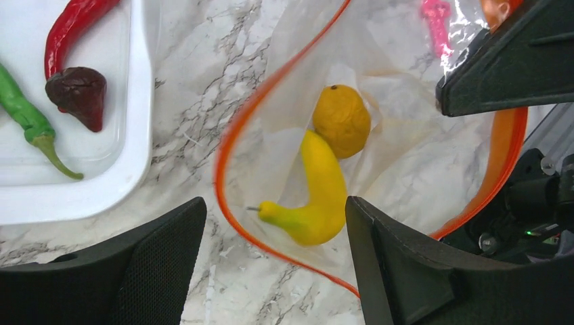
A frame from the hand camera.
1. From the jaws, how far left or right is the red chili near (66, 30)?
22.0 cm left or so.
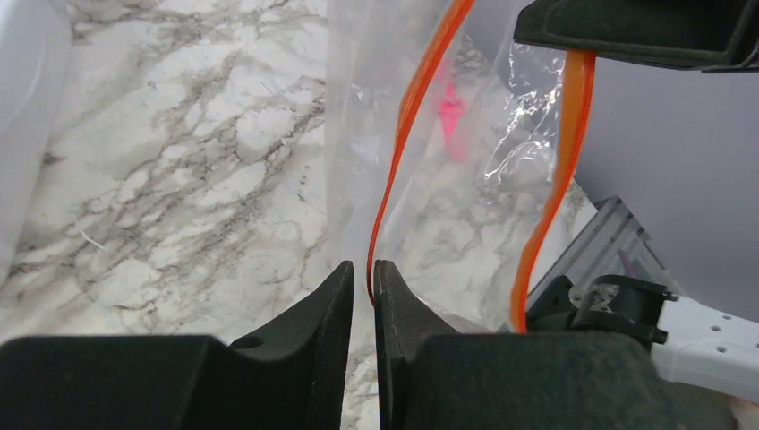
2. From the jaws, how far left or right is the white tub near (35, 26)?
20.5 cm left or so.
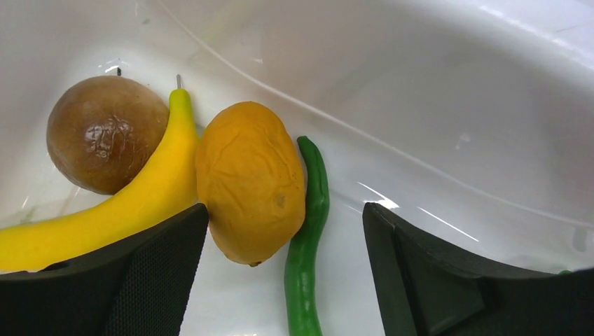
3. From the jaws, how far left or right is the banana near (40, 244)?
14.0 cm left or so.
